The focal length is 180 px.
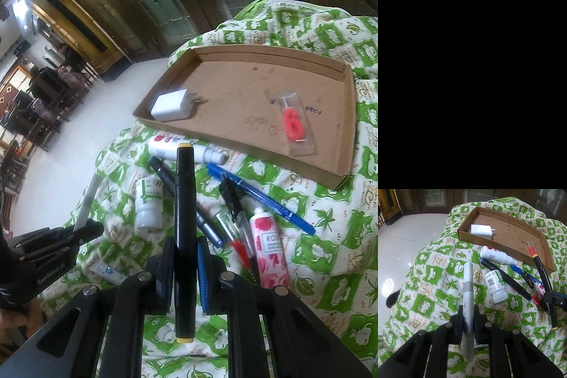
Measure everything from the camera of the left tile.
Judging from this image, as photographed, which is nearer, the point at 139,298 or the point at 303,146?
the point at 139,298

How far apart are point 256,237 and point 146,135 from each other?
0.22m

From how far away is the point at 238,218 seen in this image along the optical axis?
6.37 inches

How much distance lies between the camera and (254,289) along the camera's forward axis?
2.66 inches

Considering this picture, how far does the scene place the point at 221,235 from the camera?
0.17 m

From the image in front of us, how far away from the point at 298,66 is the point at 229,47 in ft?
0.42

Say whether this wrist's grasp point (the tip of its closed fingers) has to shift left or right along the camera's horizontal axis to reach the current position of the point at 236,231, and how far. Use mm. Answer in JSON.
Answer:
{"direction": "right", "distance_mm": 50}

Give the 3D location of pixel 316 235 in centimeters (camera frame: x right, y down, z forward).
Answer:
(11.8, 4.1, 13.1)

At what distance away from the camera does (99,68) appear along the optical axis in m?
1.90

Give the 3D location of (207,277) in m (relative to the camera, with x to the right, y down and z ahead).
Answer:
(0.009, 0.041, 0.076)

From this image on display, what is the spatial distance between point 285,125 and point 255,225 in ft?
0.40

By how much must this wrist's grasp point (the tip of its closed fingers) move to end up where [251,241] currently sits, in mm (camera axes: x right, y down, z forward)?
(59, 3, 21)

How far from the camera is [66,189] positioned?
1.44 m

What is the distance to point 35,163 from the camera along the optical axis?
2376mm

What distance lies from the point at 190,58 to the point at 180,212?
335 millimetres

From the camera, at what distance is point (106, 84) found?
213.9cm

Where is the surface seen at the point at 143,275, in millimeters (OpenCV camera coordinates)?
(-21, 40, 74)

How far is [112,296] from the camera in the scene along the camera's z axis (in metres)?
0.06

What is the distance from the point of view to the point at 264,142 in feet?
0.62

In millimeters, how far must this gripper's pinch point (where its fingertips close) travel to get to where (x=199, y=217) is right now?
58

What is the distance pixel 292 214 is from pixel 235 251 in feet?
0.22

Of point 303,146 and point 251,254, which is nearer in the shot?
point 251,254

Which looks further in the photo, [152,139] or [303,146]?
[152,139]

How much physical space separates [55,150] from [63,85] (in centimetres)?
110.0

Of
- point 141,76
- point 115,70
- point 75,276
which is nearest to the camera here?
point 75,276

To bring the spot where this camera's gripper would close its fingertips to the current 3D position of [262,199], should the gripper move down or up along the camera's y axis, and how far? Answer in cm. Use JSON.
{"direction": "up", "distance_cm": 3.3}

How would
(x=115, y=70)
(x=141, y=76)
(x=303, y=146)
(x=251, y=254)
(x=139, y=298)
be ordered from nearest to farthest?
1. (x=139, y=298)
2. (x=251, y=254)
3. (x=303, y=146)
4. (x=141, y=76)
5. (x=115, y=70)
